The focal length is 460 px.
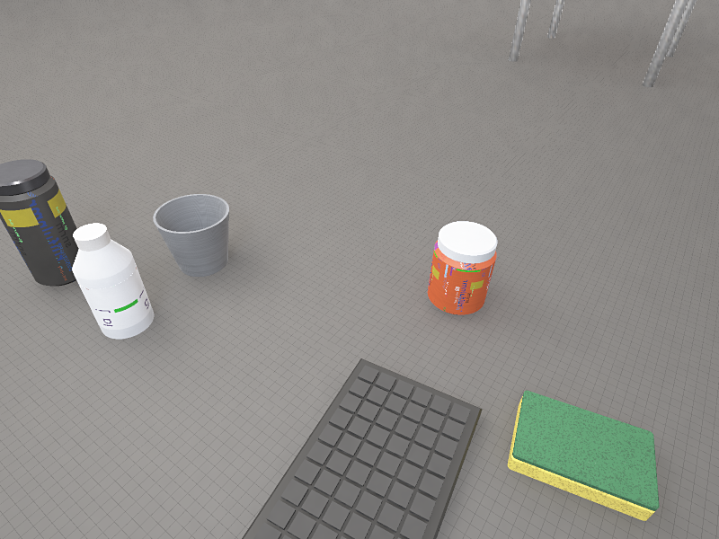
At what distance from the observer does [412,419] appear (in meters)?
0.421

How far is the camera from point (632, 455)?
389 mm

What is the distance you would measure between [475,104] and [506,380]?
2.694 feet

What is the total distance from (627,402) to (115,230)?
68.8 cm

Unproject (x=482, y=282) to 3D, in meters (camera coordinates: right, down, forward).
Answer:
(0.138, 0.015, 0.516)

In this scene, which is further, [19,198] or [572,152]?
[572,152]

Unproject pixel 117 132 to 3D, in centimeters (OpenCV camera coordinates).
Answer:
(-49.6, -28.1, 93.8)

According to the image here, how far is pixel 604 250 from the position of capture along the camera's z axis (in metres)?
0.658

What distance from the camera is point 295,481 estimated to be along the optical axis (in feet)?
1.229

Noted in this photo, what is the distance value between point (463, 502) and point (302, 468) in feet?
0.448

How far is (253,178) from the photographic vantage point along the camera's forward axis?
0.801m

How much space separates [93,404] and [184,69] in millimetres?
1098

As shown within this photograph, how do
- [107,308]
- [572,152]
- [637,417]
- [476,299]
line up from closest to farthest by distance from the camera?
1. [637,417]
2. [107,308]
3. [476,299]
4. [572,152]

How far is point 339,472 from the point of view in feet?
1.250

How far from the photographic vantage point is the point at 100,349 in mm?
499

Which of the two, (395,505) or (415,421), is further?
(415,421)

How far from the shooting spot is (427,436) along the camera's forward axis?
16.06 inches
